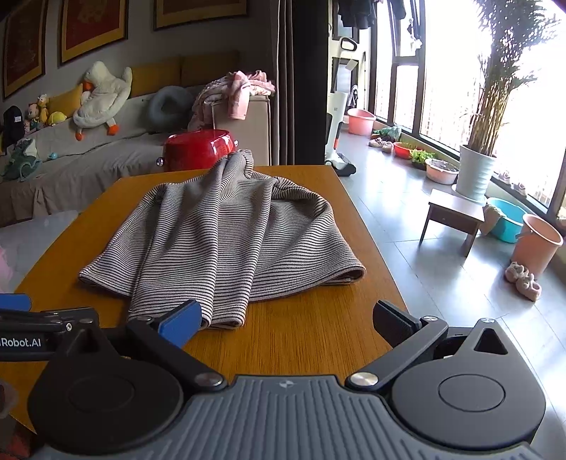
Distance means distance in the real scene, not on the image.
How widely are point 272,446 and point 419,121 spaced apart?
3.332m

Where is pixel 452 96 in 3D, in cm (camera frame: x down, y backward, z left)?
(-144.0, -196.1, -167.0)

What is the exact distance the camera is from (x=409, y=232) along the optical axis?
1.372 meters

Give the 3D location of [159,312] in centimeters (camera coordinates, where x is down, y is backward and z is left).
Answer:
(6.2, -20.3, 10.9)

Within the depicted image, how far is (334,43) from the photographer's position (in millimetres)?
1498

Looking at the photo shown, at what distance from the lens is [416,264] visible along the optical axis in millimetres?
1153

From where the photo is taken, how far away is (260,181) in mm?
424

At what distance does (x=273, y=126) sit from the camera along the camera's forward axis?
1.195m

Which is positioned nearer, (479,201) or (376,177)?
(479,201)

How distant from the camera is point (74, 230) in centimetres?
36.9

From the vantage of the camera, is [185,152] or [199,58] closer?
[185,152]

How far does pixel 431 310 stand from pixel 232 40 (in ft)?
6.439

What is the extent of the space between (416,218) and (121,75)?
2279 mm

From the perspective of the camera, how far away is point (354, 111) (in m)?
3.530

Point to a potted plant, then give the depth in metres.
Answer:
(478,170), 1.425 metres

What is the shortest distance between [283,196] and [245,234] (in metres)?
0.121

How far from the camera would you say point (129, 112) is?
137.3 centimetres

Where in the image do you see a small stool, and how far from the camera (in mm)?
(453, 216), 1135 mm
